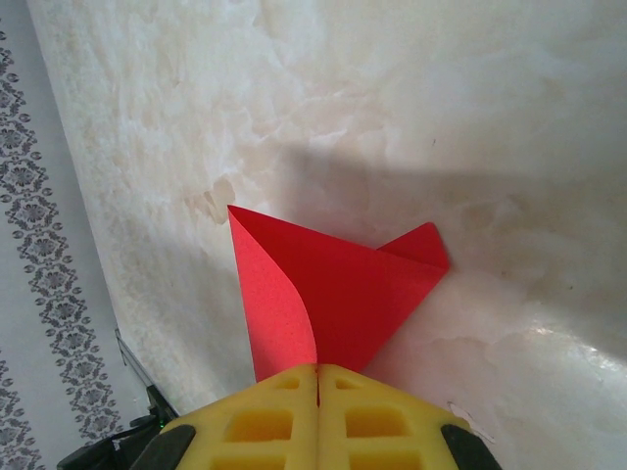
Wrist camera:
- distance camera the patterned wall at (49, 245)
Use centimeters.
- 64.3 cm
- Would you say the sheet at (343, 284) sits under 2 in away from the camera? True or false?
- False
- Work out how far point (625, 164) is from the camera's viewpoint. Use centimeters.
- 7.5 cm
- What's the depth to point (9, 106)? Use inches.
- 23.2 in
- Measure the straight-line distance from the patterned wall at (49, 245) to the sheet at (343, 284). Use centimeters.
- 70.0 cm
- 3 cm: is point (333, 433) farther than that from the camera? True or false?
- True
